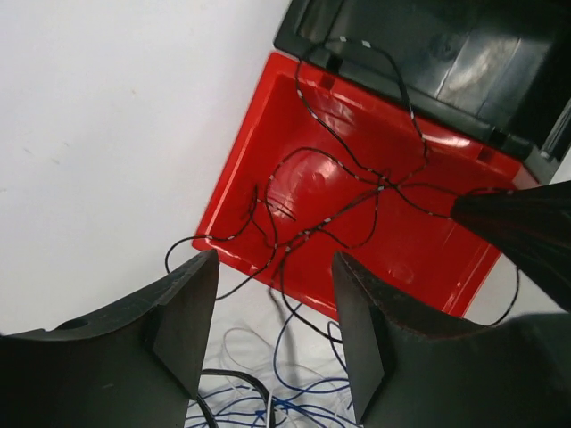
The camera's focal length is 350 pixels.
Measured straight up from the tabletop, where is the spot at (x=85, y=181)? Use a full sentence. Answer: Relative to the tabletop, the height of the spot at (x=85, y=181) is 0.0 cm.
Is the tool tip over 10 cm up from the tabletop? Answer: yep
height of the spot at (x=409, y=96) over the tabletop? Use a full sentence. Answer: Relative to the tabletop, the height of the spot at (x=409, y=96) is 7.8 cm.
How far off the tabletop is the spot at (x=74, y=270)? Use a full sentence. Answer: Relative to the tabletop, the height of the spot at (x=74, y=270) is 0.0 cm.
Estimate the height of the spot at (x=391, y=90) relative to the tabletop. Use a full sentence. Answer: Relative to the tabletop, the height of the spot at (x=391, y=90) is 7.8 cm.
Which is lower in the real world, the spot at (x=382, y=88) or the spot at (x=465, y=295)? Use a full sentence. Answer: Of the spot at (x=382, y=88) and the spot at (x=465, y=295), the spot at (x=465, y=295) is lower.
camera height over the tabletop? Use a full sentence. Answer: The camera is 26.3 cm above the tabletop.
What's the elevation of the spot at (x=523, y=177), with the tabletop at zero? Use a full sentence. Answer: Relative to the tabletop, the height of the spot at (x=523, y=177) is 7.0 cm.
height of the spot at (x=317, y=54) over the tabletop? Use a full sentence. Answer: Relative to the tabletop, the height of the spot at (x=317, y=54) is 7.7 cm.
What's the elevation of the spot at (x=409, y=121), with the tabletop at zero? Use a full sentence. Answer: The spot at (x=409, y=121) is 7.8 cm above the tabletop.
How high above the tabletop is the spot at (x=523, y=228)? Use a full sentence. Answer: The spot at (x=523, y=228) is 9.4 cm above the tabletop.
